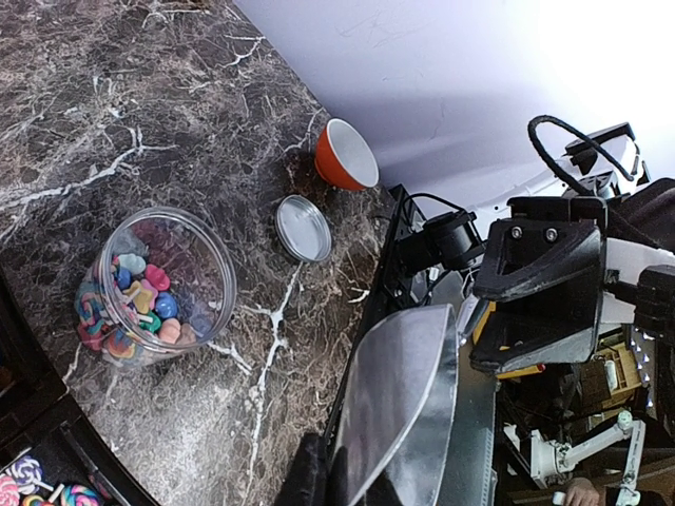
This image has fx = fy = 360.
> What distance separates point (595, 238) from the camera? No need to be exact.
Approximately 15 cm.
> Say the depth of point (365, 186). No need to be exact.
About 50 cm.
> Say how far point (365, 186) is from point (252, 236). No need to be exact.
Roughly 19 cm in a straight line.
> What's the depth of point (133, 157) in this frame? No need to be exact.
The camera is 30 cm from point (133, 157).
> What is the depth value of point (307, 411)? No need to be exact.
I'd say 35 cm.
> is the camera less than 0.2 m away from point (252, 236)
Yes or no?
no
